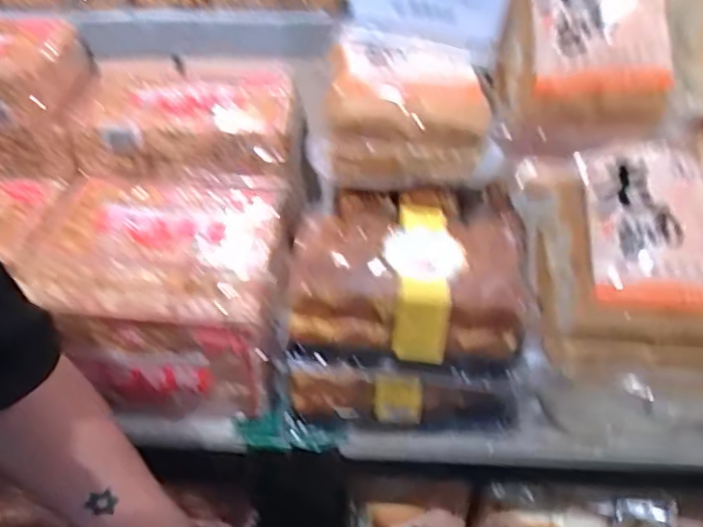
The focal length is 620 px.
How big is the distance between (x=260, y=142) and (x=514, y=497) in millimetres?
492

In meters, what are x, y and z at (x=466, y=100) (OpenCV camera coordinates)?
(0.103, -0.146, 0.565)

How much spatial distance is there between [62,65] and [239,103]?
18.8cm

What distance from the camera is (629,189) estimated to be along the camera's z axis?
0.50 metres

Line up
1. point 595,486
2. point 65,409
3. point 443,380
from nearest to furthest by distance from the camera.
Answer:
point 65,409
point 443,380
point 595,486

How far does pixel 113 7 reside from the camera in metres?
0.69

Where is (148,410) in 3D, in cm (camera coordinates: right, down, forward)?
(-18.9, 13.6, 56.0)

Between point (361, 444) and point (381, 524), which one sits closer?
point (361, 444)

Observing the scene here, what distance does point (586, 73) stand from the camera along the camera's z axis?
21.77 inches

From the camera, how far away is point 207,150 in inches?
25.51

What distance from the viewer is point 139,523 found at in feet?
1.34

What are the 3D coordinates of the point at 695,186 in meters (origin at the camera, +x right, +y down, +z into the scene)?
(0.282, -0.063, 0.531)

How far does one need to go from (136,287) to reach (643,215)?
418 mm

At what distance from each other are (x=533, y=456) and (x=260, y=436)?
25.2 cm

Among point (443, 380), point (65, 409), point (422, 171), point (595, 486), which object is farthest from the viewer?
point (595, 486)

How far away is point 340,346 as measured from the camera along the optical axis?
523mm

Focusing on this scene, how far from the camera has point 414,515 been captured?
2.343ft

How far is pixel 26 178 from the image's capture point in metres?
0.67

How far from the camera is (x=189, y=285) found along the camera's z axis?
53.0 cm

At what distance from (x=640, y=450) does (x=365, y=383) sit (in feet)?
0.85

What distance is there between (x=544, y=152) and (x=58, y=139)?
0.50 metres

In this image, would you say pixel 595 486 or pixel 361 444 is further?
pixel 595 486

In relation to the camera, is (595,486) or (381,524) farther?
(381,524)
